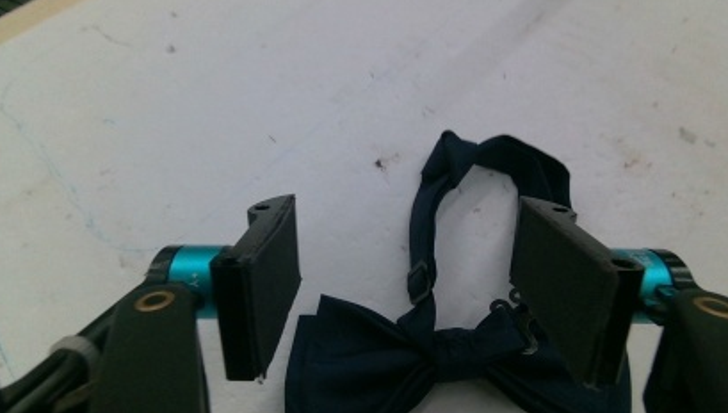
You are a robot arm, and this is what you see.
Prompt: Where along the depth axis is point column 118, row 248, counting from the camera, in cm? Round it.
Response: Estimated at 18 cm.

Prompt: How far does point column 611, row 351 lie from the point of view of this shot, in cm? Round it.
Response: The camera is 7 cm from point column 611, row 351.

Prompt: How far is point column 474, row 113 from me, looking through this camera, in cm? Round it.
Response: Somewhere near 20 cm.

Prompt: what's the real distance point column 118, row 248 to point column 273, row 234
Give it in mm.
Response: Somewhere around 134 mm.

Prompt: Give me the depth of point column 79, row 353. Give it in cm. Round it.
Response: About 6 cm from the camera.

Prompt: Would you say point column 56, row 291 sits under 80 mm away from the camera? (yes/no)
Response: no

